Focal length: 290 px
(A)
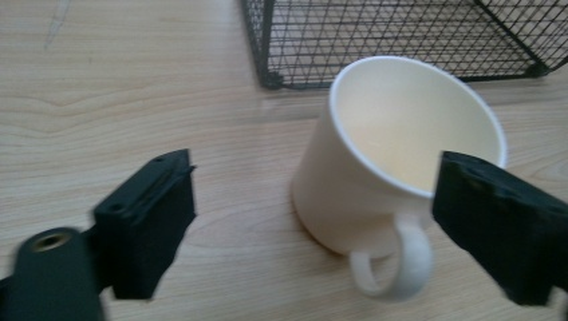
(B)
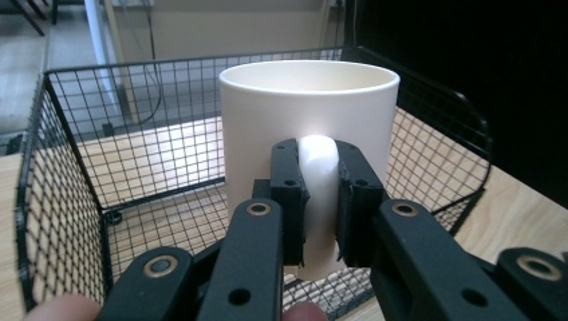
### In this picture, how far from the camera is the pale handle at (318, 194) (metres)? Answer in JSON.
{"result_m": 0.090}

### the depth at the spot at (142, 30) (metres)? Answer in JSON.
{"result_m": 1.389}

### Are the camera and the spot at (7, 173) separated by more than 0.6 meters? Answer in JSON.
{"result": false}

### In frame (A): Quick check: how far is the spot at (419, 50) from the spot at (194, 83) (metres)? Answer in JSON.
{"result_m": 0.241}

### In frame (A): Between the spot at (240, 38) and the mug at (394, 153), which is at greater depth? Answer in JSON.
{"result": "spot at (240, 38)"}

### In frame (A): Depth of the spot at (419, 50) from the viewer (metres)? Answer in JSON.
{"result_m": 0.316}

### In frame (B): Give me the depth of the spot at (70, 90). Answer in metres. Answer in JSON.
{"result_m": 1.636}

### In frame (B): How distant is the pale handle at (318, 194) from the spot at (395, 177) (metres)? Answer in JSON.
{"result_m": 0.367}

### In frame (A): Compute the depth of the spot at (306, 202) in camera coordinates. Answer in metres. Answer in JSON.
{"result_m": 0.176}

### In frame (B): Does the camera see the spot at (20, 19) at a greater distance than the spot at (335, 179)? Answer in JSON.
{"result": true}

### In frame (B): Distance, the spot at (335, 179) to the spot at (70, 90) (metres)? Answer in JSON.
{"result_m": 2.018}

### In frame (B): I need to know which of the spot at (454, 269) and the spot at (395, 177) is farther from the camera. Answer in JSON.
{"result": "spot at (395, 177)"}

